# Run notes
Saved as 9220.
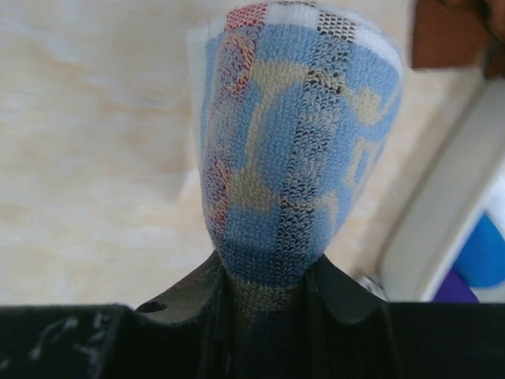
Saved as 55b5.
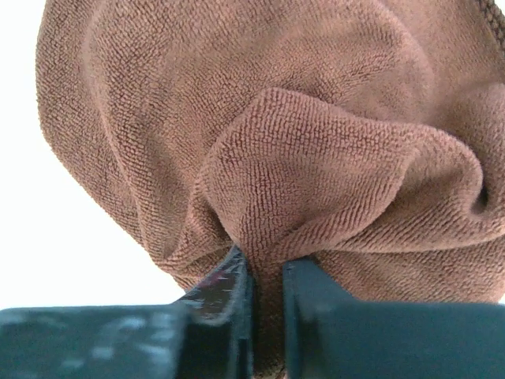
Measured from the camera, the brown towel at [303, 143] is 0.110 m away.
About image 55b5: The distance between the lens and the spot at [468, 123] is 0.111 m.
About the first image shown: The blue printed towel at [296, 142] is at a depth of 0.087 m.
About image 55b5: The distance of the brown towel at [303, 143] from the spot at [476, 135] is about 0.059 m.
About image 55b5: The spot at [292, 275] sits 0.094 m from the camera.
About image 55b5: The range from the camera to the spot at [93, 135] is 0.137 m.
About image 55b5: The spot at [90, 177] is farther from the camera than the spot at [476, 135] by 0.031 m.
